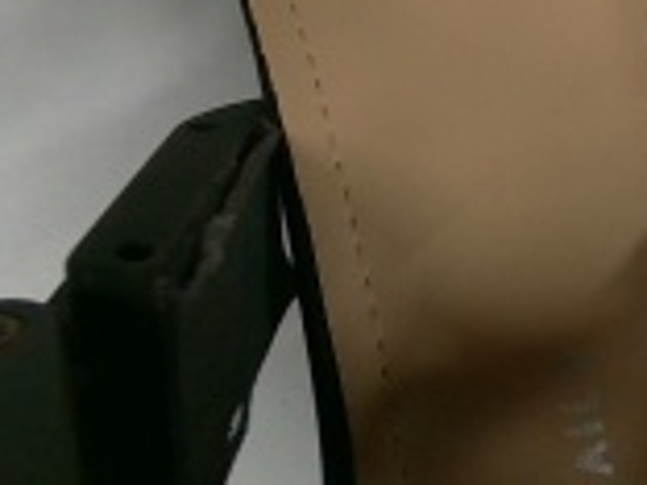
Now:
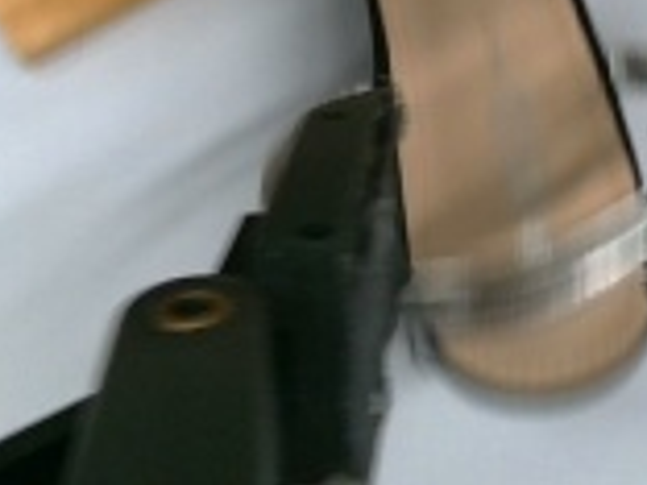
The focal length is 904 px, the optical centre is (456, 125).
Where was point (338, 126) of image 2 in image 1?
on the gripper
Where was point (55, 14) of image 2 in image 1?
out of view
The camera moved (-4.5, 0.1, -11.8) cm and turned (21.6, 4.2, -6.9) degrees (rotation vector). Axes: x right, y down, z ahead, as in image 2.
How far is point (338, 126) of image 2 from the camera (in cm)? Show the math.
Match in image 1: it moves with the camera, so can't triangulate
Estimated depth ~ 10.4 cm
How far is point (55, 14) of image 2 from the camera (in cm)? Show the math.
Match in image 1: out of view, so can't triangulate
Estimated depth ~ 22.8 cm
